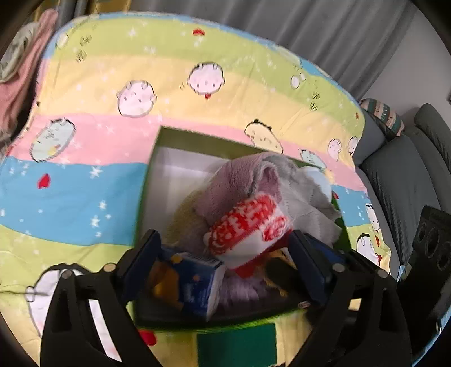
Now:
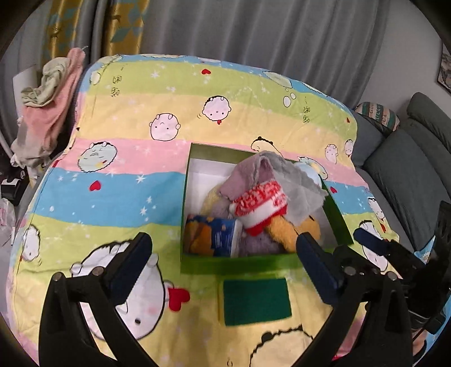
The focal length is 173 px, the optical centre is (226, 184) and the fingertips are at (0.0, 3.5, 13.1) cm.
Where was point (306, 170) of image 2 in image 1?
[320, 181]
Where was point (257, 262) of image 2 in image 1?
[242, 322]
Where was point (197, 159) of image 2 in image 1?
[168, 148]
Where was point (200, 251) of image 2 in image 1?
[164, 299]
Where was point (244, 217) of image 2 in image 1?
[221, 257]
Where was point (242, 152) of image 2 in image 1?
[234, 145]
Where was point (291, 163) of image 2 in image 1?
[302, 169]
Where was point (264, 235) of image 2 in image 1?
[252, 276]
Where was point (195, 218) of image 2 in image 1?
[156, 254]
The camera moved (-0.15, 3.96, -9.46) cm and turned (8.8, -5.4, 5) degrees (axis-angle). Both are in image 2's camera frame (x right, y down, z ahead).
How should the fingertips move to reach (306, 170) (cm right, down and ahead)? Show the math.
Match in image 1: (320, 181)
Lens distortion: noticeable, but triangulation still works here
Corrected for the turn = (320, 181) rotated by (-8.8, 5.4, -5) degrees = (343, 199)
Disparity in x = 343 - 306 = 37 px
Pixels from centre = 343 - 226 = 117 px
Depth = (focal length * move right - pixels from centre * move ahead) / disparity = (173 * (-0.15) - 117 * (-9.46)) / 37 = (-25.95 - (-1106.82)) / 37 = 1080.87 / 37 = 29.2 cm
Right of the camera: about 14.7 cm
Down from the camera: about -2.6 cm
From the fingertips = (right, down, depth) - fingertips = (14.7, -2.6, 29.2) - (0.0, 3.5, 13.1) = (14.7, -6.1, 16.1) cm
Would the fingertips close on that exact spot? no
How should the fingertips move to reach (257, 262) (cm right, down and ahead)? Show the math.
Match in image 1: (242, 322)
Lens distortion: too large to triangulate
Estimated depth: about 18.6 cm
Right of the camera: about 3.7 cm
Down from the camera: about 9.1 cm
From the fingertips = (right, down, depth) - fingertips = (3.7, 9.1, 18.6) - (0.0, 3.5, 13.1) = (3.7, 5.6, 5.5) cm
Would the fingertips close on that exact spot? no
